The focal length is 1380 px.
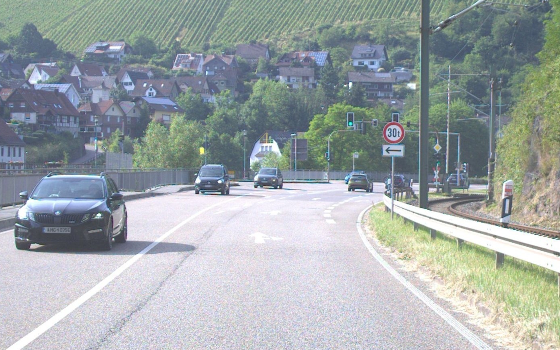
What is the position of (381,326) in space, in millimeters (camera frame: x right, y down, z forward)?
(1003, 1492, 13584)

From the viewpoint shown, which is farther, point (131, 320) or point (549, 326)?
point (131, 320)

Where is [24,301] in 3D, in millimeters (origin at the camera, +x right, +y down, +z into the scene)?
(-2989, 1464, 16151)

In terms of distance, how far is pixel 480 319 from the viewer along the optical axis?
14.3 metres

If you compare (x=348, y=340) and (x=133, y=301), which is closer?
(x=348, y=340)

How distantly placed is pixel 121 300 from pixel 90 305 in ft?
2.01

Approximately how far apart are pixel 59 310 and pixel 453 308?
14.3 ft

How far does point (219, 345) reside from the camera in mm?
12139

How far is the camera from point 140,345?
40.0ft

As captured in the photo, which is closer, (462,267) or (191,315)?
(191,315)

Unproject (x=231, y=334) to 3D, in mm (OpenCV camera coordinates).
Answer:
(-464, 1499, 13031)

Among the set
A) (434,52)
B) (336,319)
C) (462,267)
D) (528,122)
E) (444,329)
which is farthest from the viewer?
(528,122)

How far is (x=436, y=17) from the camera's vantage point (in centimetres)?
3861

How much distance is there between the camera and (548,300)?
41.6ft

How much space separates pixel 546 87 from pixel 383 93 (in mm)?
26198

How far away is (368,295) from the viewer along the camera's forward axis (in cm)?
1729

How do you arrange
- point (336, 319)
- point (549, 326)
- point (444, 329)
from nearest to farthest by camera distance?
point (549, 326) < point (444, 329) < point (336, 319)

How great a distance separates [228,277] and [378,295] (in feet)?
11.0

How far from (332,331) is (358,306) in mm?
2528

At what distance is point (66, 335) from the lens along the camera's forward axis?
503 inches

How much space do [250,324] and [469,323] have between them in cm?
223

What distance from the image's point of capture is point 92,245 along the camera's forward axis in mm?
27460

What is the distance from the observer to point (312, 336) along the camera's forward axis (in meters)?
12.9
